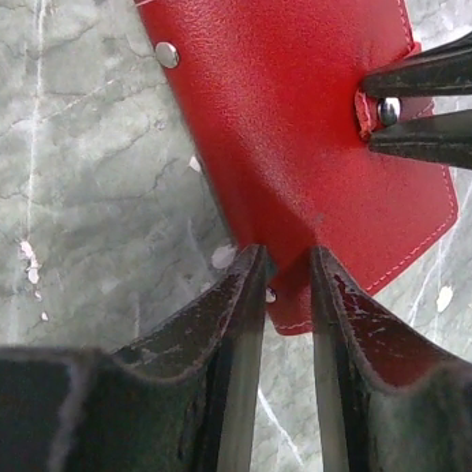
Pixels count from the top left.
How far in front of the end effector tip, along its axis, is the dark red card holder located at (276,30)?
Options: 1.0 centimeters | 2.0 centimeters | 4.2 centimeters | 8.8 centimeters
4.2 centimeters
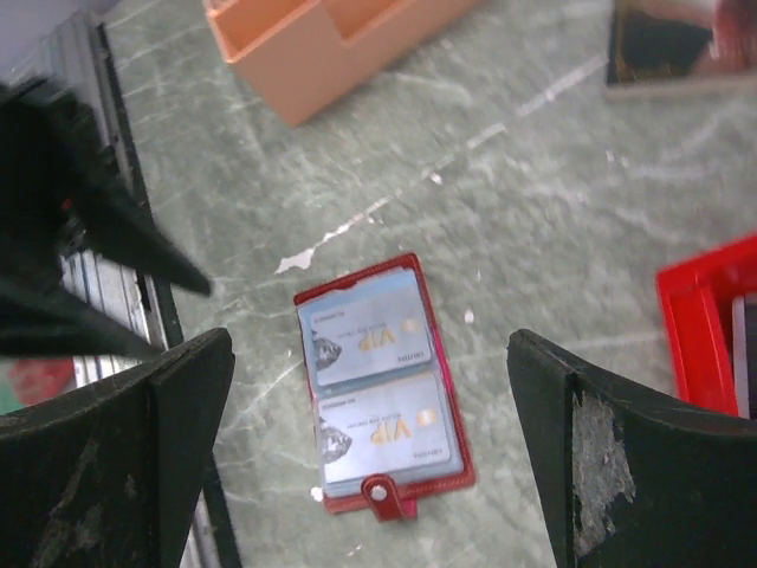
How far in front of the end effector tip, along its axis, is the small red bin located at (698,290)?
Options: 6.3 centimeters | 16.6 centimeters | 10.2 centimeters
6.3 centimeters
